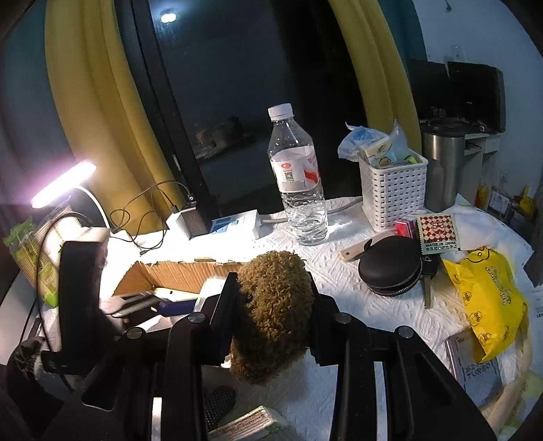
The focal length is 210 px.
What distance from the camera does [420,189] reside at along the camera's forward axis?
0.27 m

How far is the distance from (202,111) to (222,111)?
2.93 inches

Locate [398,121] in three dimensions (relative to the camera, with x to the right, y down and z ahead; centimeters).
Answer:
(52.0, -40.3, 68.8)

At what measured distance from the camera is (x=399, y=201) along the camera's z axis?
289 millimetres

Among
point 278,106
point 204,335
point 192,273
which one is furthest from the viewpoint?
point 192,273

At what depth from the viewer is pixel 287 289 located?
8.4cm

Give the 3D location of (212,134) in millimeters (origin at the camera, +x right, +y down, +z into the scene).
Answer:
(-218, -319, 728)

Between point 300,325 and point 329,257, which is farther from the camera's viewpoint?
point 329,257

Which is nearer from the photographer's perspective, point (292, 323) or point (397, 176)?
point (292, 323)

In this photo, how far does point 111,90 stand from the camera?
0.40m

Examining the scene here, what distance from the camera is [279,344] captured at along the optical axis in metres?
0.07

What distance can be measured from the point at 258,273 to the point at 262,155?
764mm

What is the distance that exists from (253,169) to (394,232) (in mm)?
633

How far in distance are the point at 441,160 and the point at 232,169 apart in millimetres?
709

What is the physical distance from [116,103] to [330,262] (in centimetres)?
68.2

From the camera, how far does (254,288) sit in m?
0.10

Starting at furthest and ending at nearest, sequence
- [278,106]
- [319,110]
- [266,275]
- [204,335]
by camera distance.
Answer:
[319,110] > [278,106] > [266,275] > [204,335]

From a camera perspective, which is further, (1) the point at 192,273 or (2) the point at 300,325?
(1) the point at 192,273

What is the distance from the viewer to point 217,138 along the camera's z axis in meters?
0.74

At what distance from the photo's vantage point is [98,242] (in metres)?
0.10

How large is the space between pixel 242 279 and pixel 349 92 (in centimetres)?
88.6

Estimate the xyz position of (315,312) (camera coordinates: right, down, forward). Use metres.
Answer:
(0.018, 0.038, 0.082)

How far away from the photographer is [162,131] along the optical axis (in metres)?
0.66
